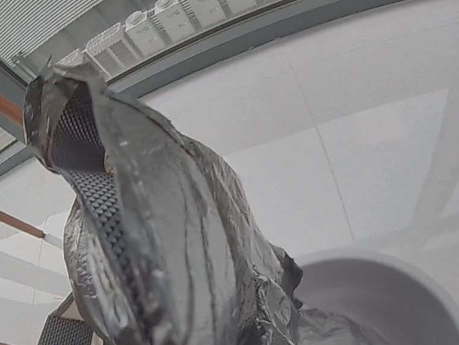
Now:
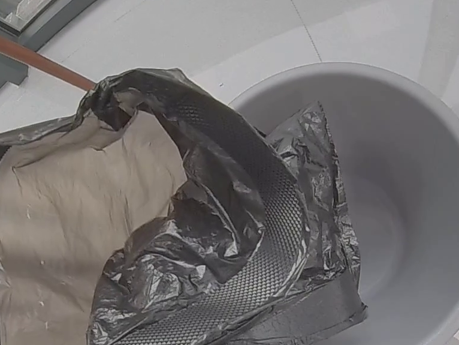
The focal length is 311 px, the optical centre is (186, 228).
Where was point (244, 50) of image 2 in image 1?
[273, 181]
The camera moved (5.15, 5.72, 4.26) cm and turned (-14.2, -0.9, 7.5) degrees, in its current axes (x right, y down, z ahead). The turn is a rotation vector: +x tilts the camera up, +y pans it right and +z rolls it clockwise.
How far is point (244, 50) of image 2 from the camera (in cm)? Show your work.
In image 1: (273, 181)
Lens distortion: too large to triangulate
Depth ≈ 48.1 cm
